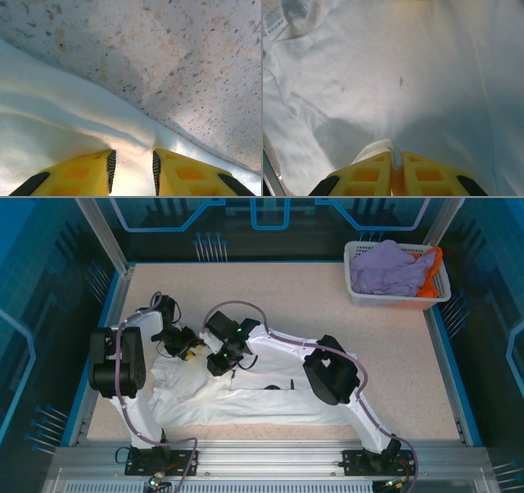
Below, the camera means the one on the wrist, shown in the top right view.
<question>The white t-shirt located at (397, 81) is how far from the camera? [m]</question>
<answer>0.130 m</answer>
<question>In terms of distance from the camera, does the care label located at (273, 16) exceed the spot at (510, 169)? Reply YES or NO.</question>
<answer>YES</answer>
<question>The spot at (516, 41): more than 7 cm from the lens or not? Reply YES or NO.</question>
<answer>YES</answer>
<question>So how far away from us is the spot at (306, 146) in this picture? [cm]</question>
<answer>18.3 cm</answer>
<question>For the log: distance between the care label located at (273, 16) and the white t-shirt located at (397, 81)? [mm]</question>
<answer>179 mm</answer>
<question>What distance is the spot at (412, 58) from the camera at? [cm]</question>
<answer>12.4 cm</answer>
